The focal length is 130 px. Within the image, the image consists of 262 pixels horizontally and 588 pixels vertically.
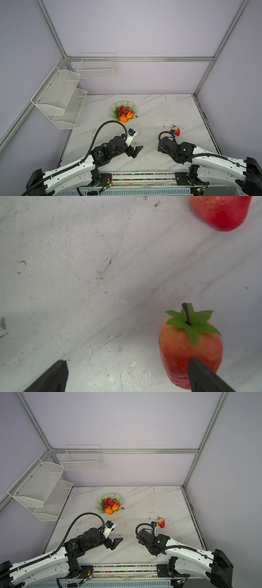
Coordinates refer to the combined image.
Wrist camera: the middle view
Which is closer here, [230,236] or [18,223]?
[230,236]

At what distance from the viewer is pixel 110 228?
18.9 centimetres

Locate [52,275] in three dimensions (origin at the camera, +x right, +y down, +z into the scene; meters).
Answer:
(-0.118, -0.026, 0.197)

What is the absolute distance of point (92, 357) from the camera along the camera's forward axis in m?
0.179

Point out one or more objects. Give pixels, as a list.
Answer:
- glossy red plastic strawberry (186, 355)

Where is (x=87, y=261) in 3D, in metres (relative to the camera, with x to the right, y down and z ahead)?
(-0.062, -0.044, 0.190)

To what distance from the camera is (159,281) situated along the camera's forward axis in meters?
0.173

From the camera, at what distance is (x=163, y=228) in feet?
0.584

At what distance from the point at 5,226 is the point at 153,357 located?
11.86 inches

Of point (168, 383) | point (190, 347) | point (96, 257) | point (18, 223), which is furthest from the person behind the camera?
point (18, 223)

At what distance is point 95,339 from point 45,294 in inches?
3.87

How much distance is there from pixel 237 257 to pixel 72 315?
0.220 m

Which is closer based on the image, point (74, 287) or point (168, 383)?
point (168, 383)

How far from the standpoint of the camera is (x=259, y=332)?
154 millimetres

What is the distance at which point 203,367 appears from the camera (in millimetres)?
83

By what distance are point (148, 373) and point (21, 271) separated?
23.2 centimetres

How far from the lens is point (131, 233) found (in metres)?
0.184

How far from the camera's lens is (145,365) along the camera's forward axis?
16.9 cm
